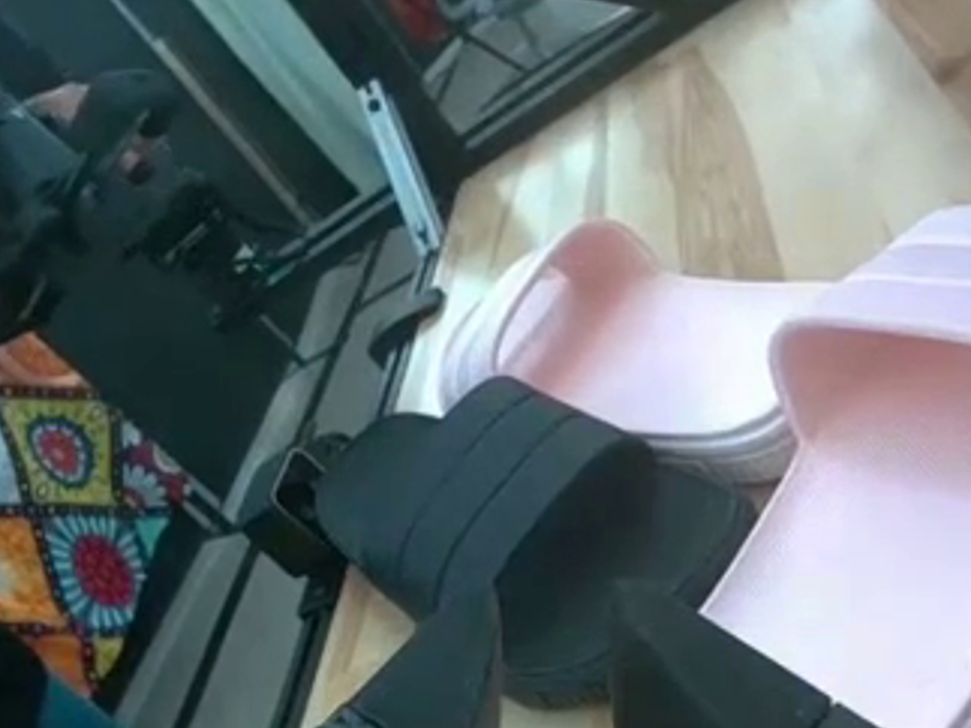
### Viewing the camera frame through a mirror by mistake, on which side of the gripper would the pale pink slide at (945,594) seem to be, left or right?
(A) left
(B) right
A

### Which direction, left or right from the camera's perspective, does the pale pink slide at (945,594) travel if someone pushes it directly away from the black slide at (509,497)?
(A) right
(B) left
A

